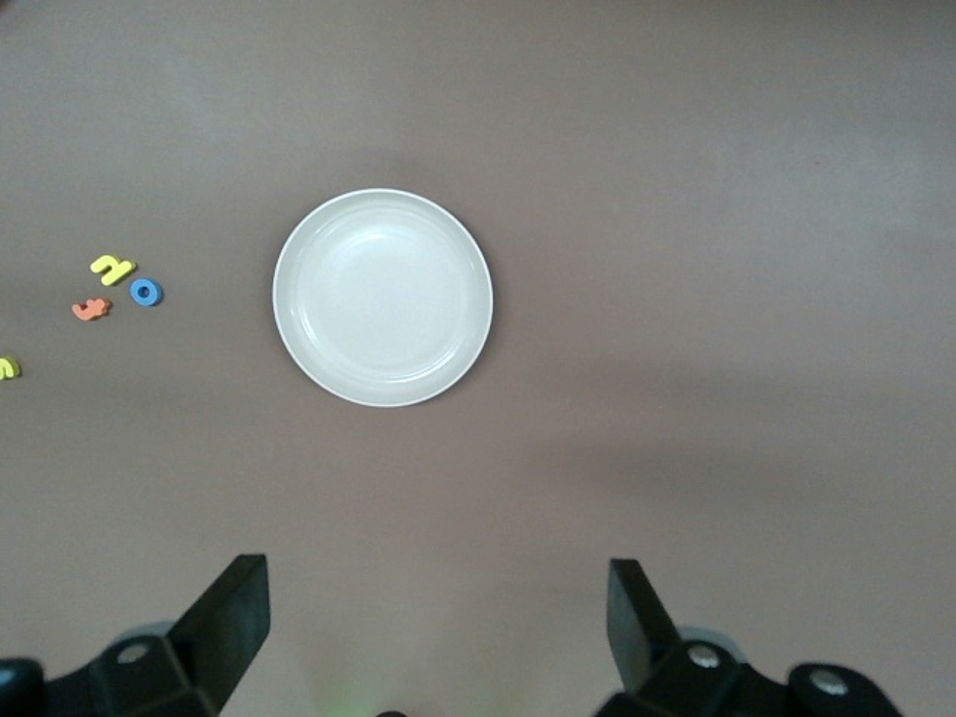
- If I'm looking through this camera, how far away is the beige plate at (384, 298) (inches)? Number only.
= 21.4
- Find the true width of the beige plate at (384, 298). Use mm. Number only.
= 201
